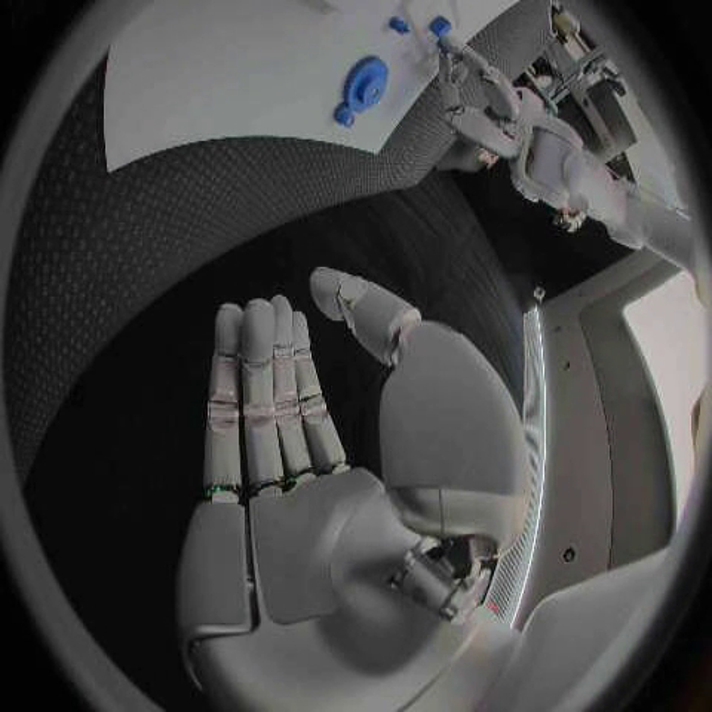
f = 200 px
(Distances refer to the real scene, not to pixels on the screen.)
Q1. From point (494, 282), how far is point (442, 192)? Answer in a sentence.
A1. Taking depth into account, point (494, 282) and point (442, 192) are 0.97 meters apart.

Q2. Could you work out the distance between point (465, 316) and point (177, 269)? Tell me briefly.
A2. Straight-line distance, point (465, 316) to point (177, 269): 1.58 meters.

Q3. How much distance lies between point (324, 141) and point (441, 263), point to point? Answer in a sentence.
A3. The segment joining point (324, 141) and point (441, 263) has a length of 1.32 meters.

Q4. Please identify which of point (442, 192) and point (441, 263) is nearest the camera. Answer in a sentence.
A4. From the camera's viewpoint, the closer of point (442, 192) and point (441, 263) is point (441, 263).

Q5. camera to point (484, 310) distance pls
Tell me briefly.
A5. The depth of point (484, 310) is 1.55 meters.

